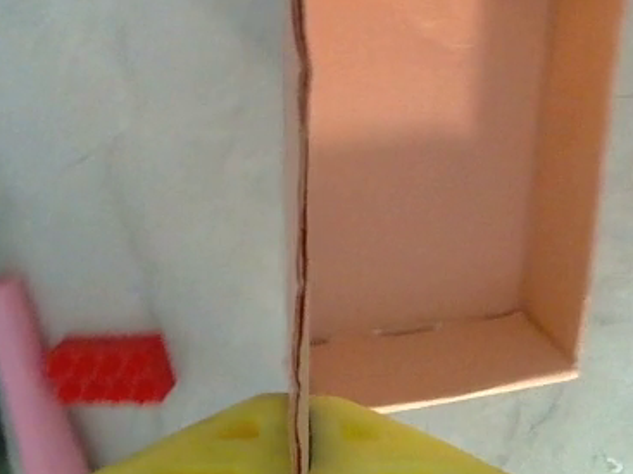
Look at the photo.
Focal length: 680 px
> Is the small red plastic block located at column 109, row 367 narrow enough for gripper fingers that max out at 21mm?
No.
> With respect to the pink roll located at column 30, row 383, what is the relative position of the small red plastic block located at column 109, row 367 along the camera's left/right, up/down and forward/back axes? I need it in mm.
48 right, 13 up, 17 back
